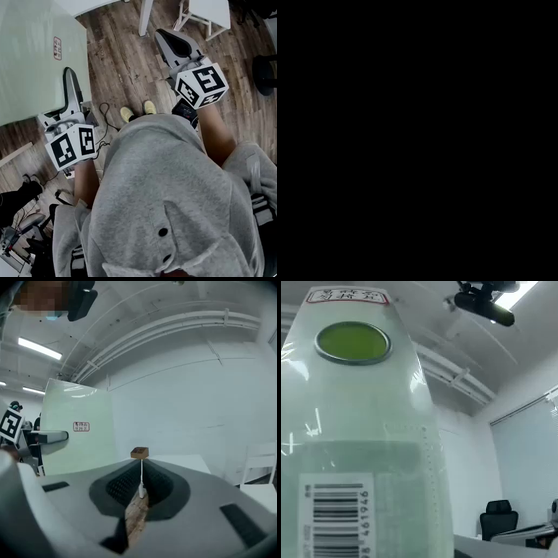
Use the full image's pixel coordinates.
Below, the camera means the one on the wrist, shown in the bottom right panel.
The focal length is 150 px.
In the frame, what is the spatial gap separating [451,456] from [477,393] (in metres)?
1.271

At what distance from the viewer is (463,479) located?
221.0 cm

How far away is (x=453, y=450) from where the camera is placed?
236.2 cm

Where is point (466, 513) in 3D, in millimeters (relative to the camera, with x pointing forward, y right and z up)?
(1981, 767, -1252)

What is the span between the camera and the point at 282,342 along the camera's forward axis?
138.3cm

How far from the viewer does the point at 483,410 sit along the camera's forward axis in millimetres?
3177

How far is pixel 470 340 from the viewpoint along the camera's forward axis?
10.014 feet

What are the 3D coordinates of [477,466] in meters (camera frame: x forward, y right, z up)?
(2.637, 1.034, -0.758)

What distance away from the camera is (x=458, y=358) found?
9.864 feet

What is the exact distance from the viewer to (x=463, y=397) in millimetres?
3428

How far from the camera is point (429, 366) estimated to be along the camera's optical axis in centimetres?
215.4

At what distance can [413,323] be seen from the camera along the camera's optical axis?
2.424 metres

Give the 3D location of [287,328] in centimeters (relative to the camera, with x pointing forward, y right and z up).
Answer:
(112.7, -125.9, 111.2)
